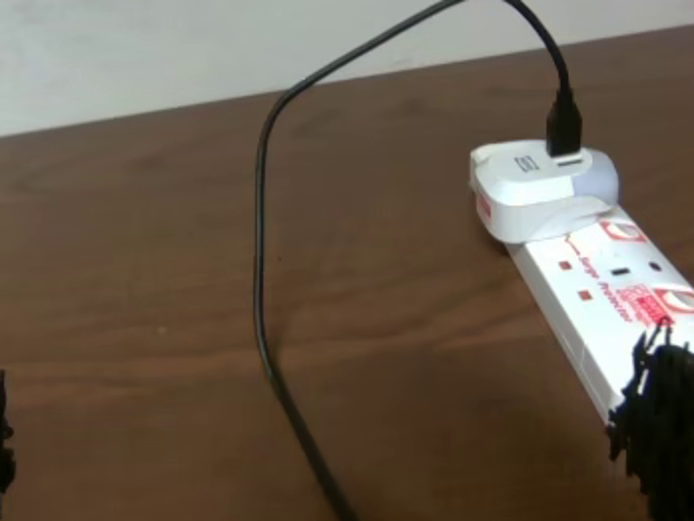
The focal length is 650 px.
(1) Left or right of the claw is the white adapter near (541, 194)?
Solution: right
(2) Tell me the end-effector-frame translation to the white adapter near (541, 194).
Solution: right by 0.126m; down by 0.077m; forward by 0.236m
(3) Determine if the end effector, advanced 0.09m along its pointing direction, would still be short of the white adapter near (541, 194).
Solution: yes
